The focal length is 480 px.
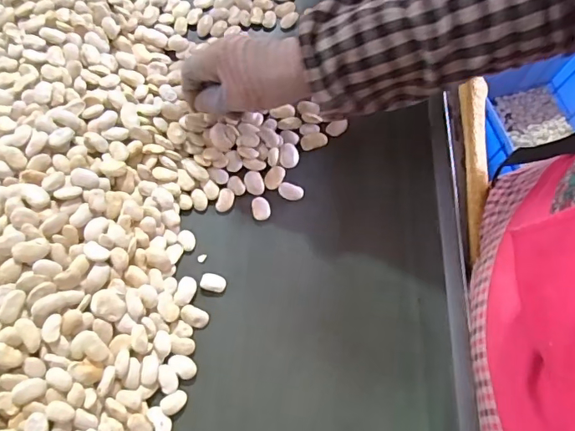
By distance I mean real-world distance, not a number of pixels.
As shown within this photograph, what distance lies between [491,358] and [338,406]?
13.8 centimetres

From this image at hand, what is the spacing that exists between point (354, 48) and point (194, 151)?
191 mm

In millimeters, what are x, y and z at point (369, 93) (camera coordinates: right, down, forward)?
(69, -103, 407)

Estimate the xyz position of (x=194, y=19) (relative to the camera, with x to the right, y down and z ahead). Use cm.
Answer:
(-10.9, -22.9, 55.1)

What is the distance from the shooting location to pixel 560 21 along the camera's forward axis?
33.3 centimetres

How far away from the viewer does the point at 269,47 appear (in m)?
0.410

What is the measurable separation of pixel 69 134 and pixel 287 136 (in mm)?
216

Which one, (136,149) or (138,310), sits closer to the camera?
(138,310)

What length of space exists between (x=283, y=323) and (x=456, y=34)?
27.6 cm

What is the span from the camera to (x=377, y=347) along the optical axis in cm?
43.4

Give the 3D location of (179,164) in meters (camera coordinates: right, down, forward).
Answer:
(-0.109, -0.052, 0.476)

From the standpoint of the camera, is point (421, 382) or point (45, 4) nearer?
point (421, 382)

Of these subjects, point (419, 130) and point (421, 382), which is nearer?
point (421, 382)

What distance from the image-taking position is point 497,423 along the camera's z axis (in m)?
0.340

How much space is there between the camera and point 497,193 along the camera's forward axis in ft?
1.498

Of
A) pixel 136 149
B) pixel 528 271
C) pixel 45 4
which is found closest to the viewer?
pixel 528 271

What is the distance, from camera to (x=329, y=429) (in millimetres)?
413

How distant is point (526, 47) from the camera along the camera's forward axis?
350mm

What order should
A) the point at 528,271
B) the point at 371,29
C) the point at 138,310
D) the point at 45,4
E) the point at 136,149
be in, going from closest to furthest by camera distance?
the point at 528,271, the point at 371,29, the point at 138,310, the point at 136,149, the point at 45,4

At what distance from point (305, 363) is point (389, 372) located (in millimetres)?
74

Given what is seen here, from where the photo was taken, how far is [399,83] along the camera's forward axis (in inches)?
15.81

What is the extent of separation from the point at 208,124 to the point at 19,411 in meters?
0.308

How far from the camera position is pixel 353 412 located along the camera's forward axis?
0.419m
